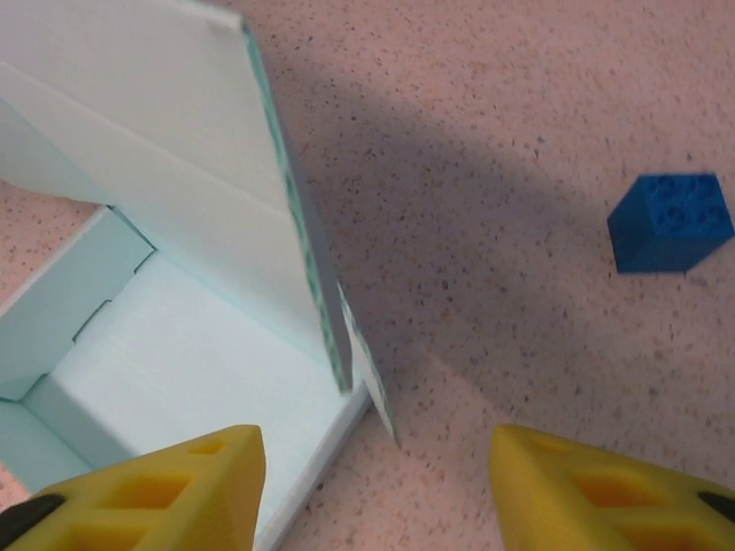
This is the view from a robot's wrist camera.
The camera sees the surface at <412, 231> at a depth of 0.239 m.
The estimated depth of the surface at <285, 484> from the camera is 0.194 m.
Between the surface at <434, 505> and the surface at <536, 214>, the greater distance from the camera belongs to the surface at <536, 214>.
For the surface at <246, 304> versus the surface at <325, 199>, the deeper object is the surface at <325, 199>.
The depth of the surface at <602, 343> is 0.206 m.
